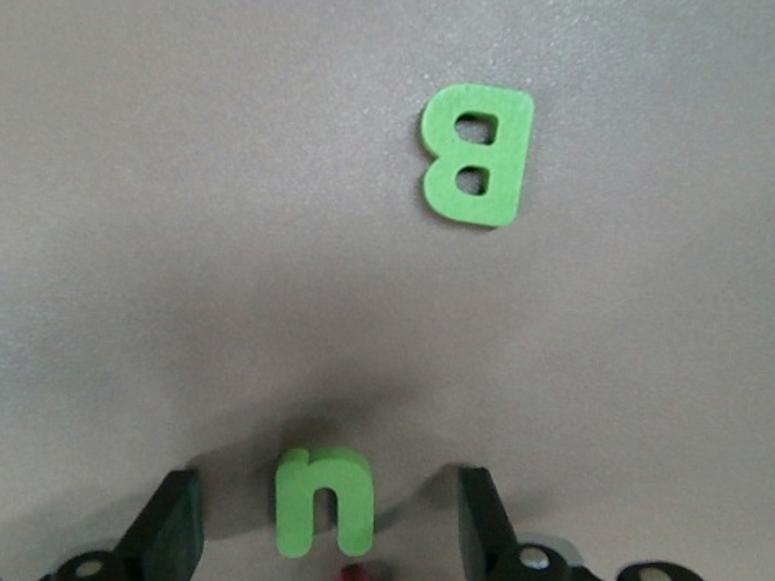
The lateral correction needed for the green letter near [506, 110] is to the right.
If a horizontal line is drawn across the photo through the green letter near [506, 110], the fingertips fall below it.
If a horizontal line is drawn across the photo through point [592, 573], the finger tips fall above it.
